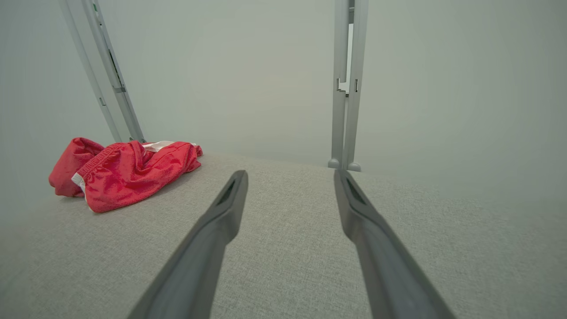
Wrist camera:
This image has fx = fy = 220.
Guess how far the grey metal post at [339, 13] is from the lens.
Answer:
Around 57.0cm
